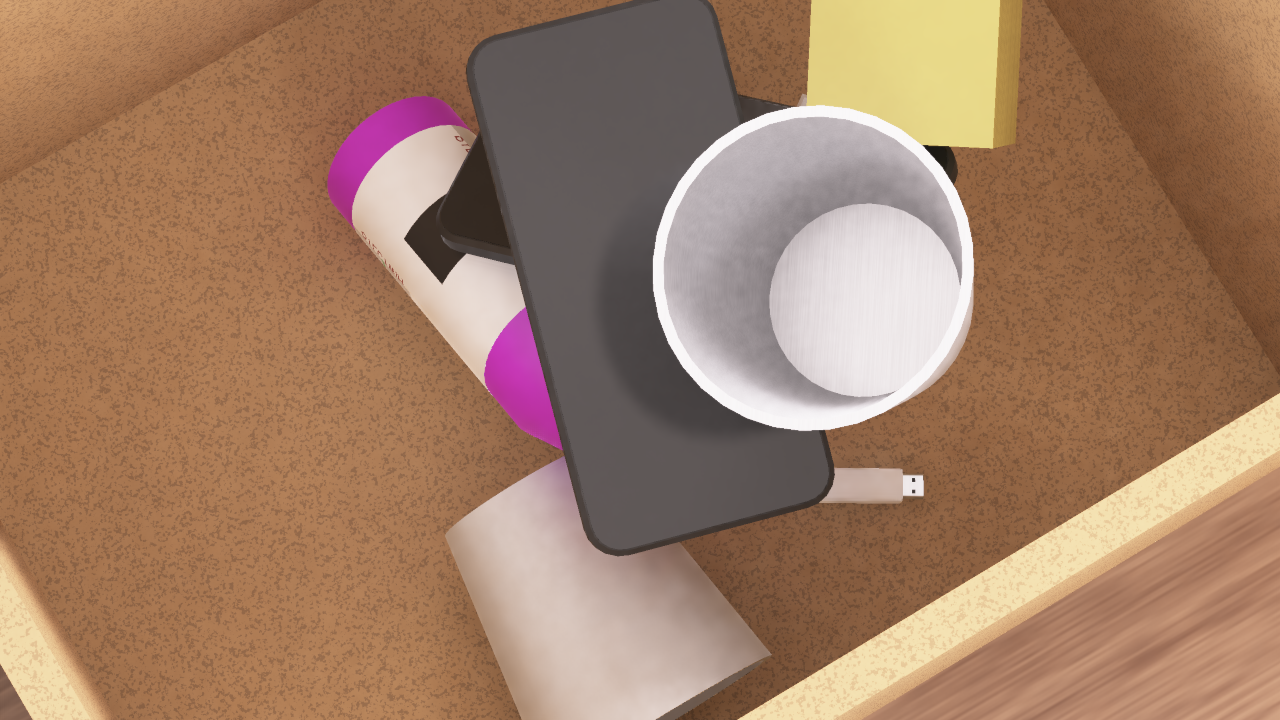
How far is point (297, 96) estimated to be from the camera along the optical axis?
1.339 meters

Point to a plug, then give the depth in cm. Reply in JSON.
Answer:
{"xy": [874, 486], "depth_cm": 131.9}

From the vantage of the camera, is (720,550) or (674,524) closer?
(674,524)

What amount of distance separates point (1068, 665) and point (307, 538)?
24.5 centimetres

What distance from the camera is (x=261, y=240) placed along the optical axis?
1.331m

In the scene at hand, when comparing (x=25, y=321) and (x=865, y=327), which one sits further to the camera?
(x=25, y=321)

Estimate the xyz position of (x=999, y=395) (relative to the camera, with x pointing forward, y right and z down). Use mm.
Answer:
(1334, 115, 11)

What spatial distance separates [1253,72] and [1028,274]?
0.166m

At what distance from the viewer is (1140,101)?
51.78 inches

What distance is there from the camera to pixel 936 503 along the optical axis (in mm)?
1327

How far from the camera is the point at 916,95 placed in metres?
1.175

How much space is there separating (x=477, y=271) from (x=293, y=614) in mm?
134

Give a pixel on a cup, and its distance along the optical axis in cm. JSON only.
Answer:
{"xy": [594, 612], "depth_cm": 124.2}

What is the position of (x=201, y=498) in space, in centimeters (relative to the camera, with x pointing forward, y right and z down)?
(131.6, -13.8, 4.4)

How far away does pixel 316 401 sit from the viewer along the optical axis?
1.323 metres

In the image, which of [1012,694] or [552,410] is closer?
[552,410]

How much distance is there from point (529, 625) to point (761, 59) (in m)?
0.215

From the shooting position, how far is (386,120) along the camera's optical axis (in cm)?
129.3

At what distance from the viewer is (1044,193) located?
134.5cm
